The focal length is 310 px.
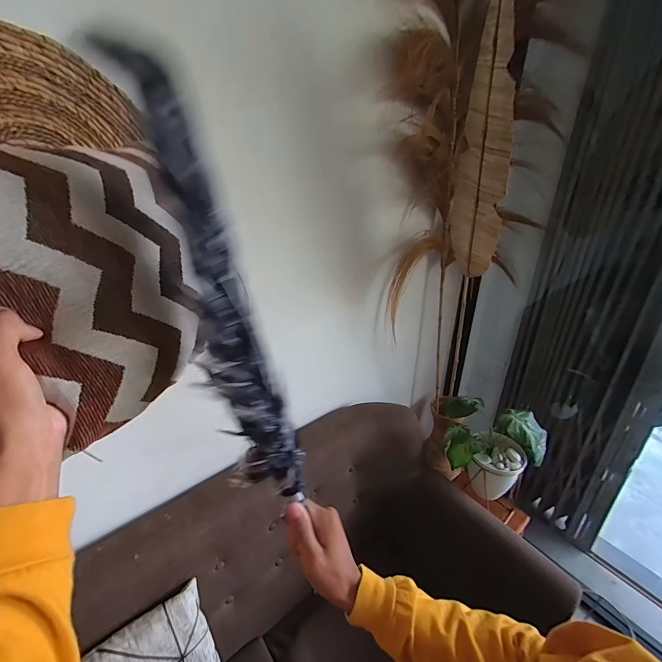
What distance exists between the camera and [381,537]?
1011 millimetres

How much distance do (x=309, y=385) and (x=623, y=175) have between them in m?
1.313

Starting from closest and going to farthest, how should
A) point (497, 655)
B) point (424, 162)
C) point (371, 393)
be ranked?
point (497, 655)
point (424, 162)
point (371, 393)

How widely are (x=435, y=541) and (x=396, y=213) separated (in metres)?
1.004

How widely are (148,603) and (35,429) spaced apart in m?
0.694

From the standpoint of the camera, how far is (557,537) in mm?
1375

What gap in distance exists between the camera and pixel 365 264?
1.003 meters

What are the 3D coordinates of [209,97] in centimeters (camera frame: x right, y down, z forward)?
(-26.7, -51.1, 68.6)

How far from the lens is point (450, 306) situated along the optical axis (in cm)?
117.9

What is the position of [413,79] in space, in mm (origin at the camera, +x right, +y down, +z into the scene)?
(186, -568, 707)

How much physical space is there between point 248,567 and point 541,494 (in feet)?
4.642

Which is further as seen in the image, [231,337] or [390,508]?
[390,508]

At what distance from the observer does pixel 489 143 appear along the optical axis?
0.674 meters

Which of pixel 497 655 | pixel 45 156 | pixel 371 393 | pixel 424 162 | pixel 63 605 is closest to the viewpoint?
pixel 63 605

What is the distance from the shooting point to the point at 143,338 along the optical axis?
0.299m

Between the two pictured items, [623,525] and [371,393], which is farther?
[623,525]

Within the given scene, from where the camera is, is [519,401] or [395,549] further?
[519,401]

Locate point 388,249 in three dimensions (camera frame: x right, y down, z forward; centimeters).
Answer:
(18.0, -25.5, 98.1)

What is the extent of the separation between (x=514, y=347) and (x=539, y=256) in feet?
1.278

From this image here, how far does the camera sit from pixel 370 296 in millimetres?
1042

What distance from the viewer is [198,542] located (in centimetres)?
77.2

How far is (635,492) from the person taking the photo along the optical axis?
1602mm

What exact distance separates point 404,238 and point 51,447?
35.85 inches
